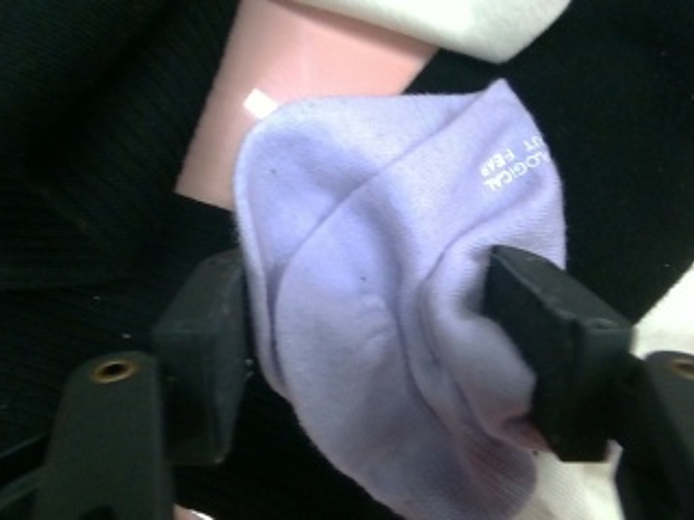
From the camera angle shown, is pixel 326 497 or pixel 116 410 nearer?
pixel 116 410

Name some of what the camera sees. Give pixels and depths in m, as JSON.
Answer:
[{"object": "lilac sock", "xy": [395, 304], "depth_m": 0.094}]

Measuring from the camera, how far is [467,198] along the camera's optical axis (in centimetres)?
9.7

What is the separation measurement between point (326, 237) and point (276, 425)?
40 millimetres

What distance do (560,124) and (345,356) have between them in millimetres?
68

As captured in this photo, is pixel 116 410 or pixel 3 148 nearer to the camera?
pixel 116 410

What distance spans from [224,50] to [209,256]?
49 mm

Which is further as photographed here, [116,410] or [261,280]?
[261,280]

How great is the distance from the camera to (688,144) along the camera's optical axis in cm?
11.4

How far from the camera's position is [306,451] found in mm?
95

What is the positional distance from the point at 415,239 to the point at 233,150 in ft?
0.154

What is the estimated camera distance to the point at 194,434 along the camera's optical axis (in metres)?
0.070

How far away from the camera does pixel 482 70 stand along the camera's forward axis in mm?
103

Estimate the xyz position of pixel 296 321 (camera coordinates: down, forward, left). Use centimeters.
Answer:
(1.2, 9.1, 1.0)

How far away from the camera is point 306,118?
92 mm

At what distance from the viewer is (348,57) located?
4.56 inches

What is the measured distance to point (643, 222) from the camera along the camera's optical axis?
11.4 centimetres

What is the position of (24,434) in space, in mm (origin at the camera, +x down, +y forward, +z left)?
(35, 90, 64)
